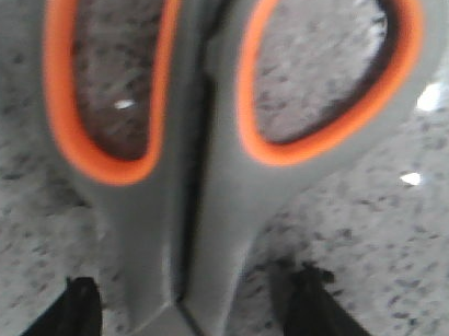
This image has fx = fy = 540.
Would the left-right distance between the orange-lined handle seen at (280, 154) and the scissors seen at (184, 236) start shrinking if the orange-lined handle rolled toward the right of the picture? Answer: no
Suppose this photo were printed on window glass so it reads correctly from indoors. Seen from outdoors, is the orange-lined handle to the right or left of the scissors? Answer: left
